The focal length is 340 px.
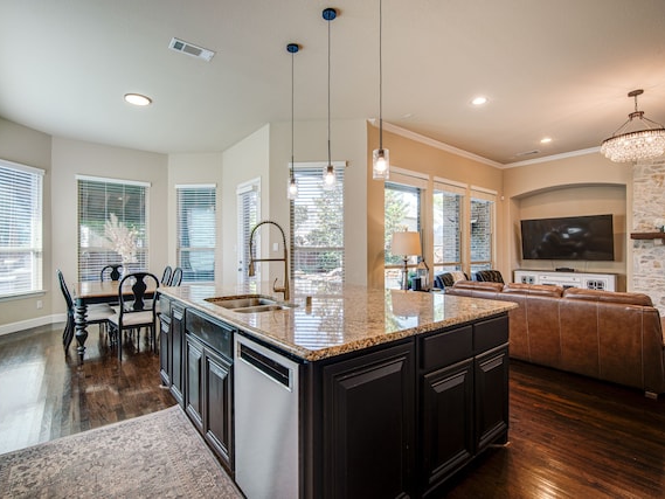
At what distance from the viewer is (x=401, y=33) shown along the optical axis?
9.17 feet

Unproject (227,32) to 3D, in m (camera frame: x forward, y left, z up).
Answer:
(2.73, 0.86, 1.78)

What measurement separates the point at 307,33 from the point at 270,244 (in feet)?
9.11

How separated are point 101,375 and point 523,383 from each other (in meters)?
3.99

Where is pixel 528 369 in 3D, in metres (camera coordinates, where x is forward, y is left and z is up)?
(3.43, -1.98, -1.21)

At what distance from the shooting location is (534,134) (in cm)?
543

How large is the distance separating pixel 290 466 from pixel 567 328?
2.99 metres

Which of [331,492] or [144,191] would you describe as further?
[144,191]

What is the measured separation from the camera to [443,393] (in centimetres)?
169

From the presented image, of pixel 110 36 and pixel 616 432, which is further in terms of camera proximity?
pixel 110 36

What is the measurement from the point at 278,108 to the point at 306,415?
154 inches

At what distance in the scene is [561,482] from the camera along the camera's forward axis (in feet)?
5.98

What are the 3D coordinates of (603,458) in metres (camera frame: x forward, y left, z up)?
(2.02, -1.60, -1.23)

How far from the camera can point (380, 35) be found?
2.82 metres

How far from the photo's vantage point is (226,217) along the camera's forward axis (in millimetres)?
6134

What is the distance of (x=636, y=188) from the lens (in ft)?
18.9

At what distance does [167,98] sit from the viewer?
3.96 m

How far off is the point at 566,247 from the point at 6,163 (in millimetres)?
9603

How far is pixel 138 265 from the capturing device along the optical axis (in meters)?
6.11

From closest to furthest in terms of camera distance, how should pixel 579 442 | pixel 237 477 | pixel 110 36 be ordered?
pixel 237 477 → pixel 579 442 → pixel 110 36

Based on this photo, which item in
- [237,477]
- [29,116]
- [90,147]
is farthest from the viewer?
[90,147]

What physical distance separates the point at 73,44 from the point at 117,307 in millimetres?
3251

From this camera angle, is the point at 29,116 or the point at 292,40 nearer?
the point at 292,40
